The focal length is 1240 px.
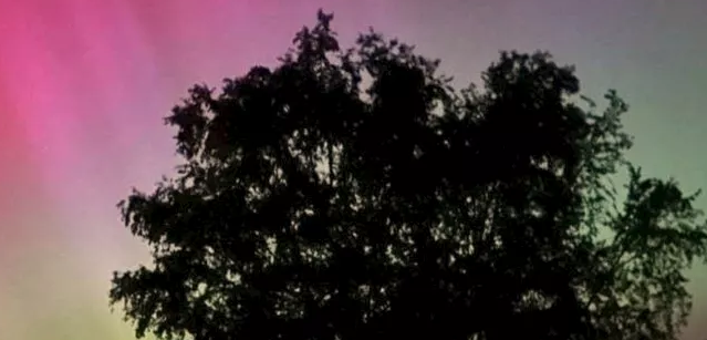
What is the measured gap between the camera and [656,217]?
18.0 m

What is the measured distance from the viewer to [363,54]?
688 inches

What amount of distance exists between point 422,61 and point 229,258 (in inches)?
152

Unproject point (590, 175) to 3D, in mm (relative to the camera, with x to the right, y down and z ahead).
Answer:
(3349, 75, 17861)

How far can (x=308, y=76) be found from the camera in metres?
17.3

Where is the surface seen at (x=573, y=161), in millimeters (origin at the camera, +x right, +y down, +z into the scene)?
(3078, -127, 17633)

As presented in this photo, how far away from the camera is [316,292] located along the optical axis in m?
16.6

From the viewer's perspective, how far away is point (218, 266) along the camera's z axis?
16985 millimetres

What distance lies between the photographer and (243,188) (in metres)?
17.1

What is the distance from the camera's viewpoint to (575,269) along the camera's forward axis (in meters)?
17.1

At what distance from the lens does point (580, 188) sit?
1779 centimetres

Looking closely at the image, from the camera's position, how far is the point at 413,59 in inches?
689

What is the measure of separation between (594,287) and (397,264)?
278cm

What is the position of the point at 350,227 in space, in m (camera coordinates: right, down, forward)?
(-0.05, 0.78, 16.78)

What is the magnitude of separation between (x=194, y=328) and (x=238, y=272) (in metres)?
0.96

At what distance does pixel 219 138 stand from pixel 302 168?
1.22 meters

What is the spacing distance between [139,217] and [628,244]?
22.8 feet

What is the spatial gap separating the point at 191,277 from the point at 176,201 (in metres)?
1.09
